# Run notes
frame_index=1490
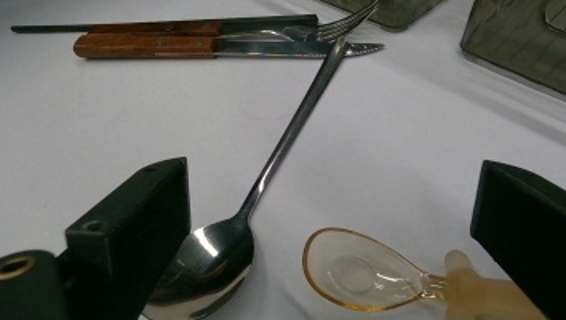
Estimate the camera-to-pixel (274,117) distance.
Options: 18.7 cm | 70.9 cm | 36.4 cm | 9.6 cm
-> 18.7 cm
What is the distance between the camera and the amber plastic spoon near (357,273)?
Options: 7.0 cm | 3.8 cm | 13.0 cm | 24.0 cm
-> 13.0 cm
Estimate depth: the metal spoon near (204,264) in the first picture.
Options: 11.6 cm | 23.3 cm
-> 11.6 cm
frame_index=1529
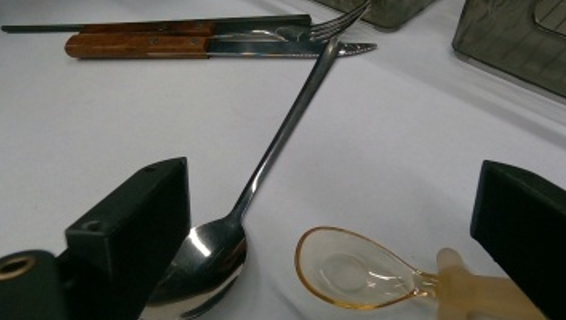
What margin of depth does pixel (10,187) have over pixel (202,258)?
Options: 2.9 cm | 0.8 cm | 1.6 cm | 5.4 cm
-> 5.4 cm
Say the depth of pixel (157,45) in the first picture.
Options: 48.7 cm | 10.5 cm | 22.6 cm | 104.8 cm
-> 22.6 cm
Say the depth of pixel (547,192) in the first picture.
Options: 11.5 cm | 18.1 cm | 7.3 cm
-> 7.3 cm
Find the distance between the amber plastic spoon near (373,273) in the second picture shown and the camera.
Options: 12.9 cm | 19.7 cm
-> 12.9 cm
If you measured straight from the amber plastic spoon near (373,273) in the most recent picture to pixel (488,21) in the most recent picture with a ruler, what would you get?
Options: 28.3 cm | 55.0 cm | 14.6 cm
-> 14.6 cm
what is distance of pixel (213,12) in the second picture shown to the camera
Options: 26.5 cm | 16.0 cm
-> 26.5 cm
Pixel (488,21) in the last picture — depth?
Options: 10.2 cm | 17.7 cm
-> 17.7 cm
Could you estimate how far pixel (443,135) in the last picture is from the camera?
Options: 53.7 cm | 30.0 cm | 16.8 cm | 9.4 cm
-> 16.8 cm
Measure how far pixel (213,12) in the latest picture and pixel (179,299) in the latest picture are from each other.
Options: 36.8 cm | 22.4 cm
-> 22.4 cm
